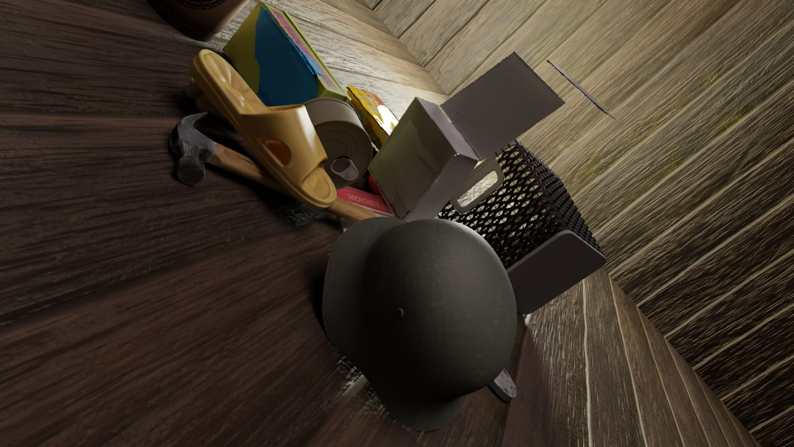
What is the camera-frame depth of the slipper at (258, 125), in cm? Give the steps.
Edge pixels: (201, 49), (330, 206)
True size across the line of sight ≈ 26.9 cm
Size in pixels = √((330 − 201)² + (206 − 49)²) = 203 px
Focal length ≈ 570 px
Distance from the camera = focal length × true size / size in pixels = 570 × 26.9 / 203 = 75.5 cm
